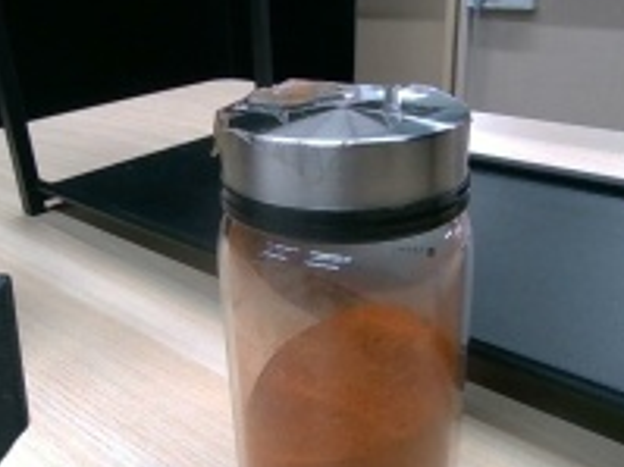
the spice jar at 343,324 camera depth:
16.6 centimeters.
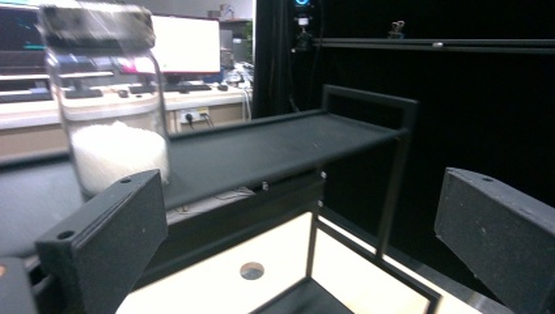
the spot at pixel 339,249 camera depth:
60.3 centimeters.
